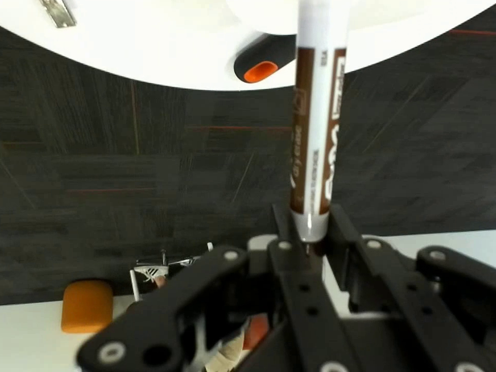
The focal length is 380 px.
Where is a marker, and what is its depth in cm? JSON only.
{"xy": [308, 203], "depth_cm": 14.4}
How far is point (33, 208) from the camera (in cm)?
220.1
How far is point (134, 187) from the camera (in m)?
2.135
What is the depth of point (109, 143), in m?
1.734
